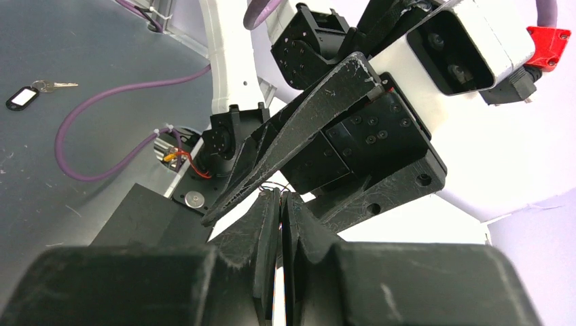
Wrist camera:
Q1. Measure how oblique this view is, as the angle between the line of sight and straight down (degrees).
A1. 45

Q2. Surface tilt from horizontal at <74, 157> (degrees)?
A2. 0

